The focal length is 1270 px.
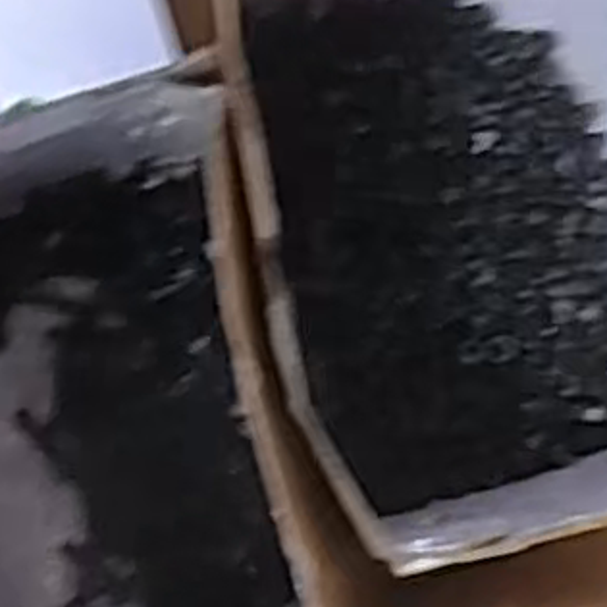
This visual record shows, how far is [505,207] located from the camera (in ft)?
1.550

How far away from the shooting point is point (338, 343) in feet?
1.471

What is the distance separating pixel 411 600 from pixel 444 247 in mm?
130

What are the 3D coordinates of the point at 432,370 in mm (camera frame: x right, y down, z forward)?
(47, 25, 461)

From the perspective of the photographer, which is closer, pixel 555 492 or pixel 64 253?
pixel 555 492

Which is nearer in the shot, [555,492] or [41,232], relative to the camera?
[555,492]

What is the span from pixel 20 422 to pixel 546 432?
7.63 inches

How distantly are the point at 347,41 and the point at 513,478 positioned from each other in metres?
0.169

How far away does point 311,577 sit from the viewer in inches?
14.76

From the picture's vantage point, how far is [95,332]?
0.472 meters

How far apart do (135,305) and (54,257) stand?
0.039 meters

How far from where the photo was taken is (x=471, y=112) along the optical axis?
469 millimetres

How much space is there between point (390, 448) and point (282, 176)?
103 mm

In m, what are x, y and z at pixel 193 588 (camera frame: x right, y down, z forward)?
(-0.041, 0.105, 0.465)

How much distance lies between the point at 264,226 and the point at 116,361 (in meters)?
0.107

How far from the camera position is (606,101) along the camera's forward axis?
0.480 m

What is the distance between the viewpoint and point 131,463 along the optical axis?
0.469 m

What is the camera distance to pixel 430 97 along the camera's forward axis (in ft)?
1.536

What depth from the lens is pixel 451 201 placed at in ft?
1.535

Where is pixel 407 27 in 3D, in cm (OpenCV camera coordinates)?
(3.8, -10.1, 47.1)
